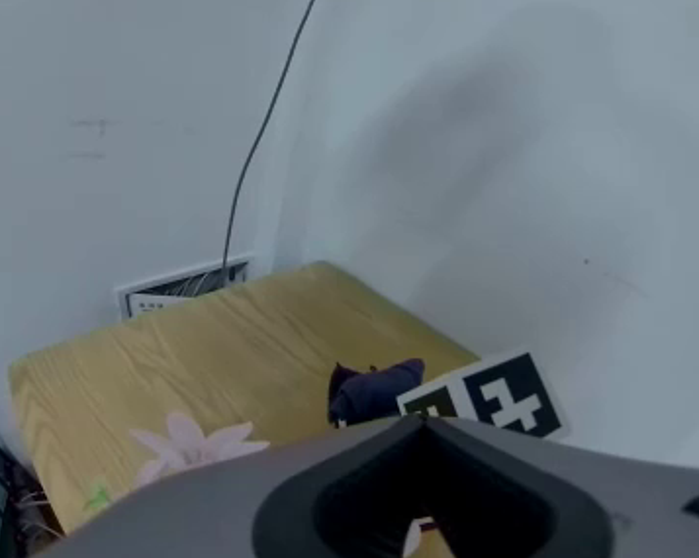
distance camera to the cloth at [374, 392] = 282 millimeters
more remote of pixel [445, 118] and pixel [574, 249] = pixel [445, 118]
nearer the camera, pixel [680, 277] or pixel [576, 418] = pixel [680, 277]
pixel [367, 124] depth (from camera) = 583 millimeters
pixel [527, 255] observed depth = 444 millimeters
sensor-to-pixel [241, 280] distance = 788 millimeters
